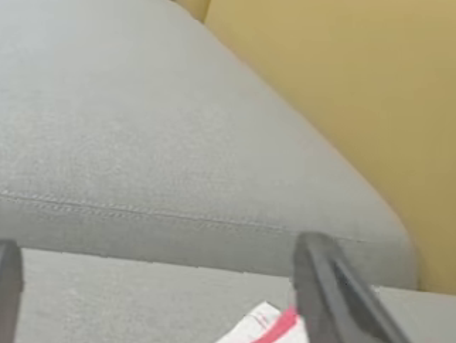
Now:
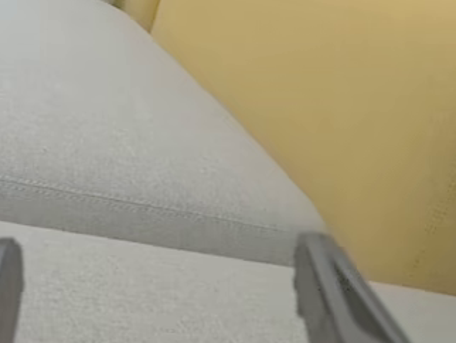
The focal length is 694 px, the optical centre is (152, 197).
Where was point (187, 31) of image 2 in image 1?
[244, 22]
